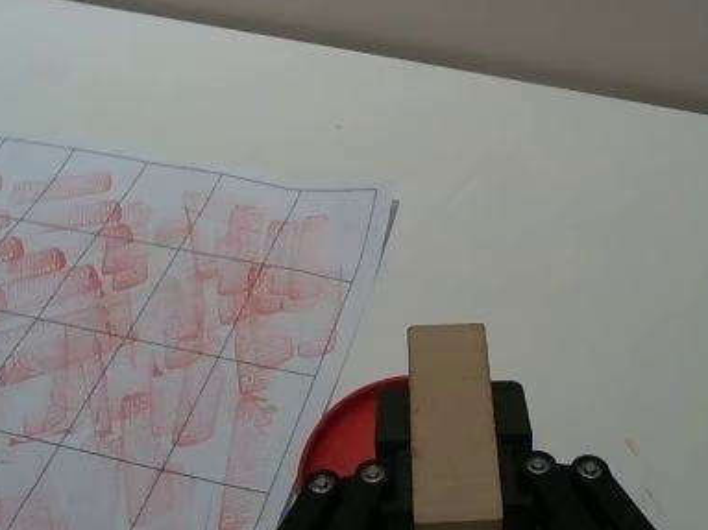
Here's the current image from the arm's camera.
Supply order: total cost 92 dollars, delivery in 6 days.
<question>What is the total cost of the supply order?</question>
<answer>The total cost of the supply order is 92 dollars.</answer>
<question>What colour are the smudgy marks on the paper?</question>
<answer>Pale red.</answer>
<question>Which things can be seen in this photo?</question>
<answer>There is a black gripper holding a tan block, a rounded red object, and a marked sheet of paper with grid lines on a white surface.</answer>
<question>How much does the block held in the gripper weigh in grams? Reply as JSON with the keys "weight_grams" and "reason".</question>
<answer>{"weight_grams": null, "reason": "The weight can't be told from a photo."}</answer>
<question>I need the actual distance from the spot at <413, 157> to the spot seen at <451, 379>, not the on-screen one. Give it in centimetres. No need to be exact.</question>
<answer>roughly 15 cm</answer>
<question>Depth to the spot seen at <451, 379>, please. Give it in centimetres. No need to be exact.</question>
<answer>roughly 16 cm</answer>
